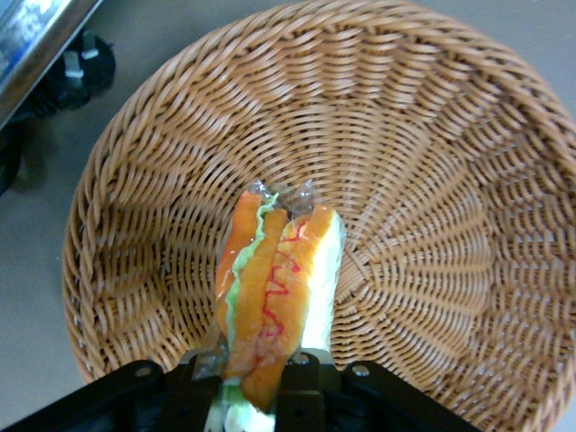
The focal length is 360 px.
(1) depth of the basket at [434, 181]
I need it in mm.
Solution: approximately 221 mm
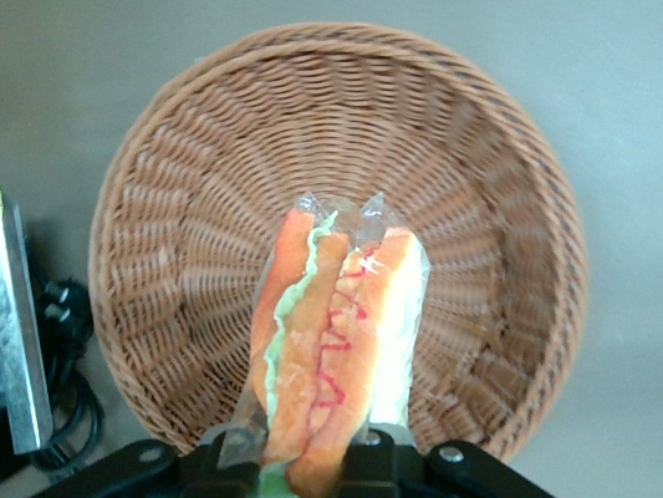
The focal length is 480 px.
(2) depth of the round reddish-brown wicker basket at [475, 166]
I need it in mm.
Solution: approximately 290 mm
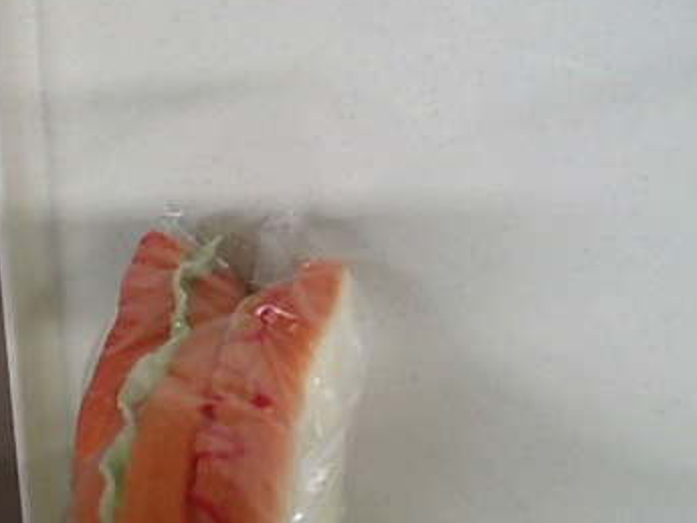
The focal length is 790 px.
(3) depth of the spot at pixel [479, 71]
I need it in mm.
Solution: approximately 192 mm
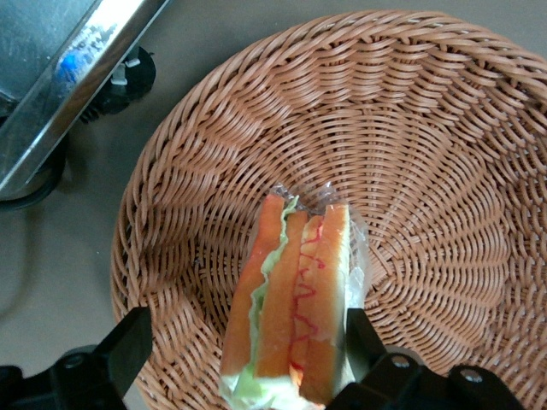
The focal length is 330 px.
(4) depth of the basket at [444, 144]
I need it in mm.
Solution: approximately 216 mm
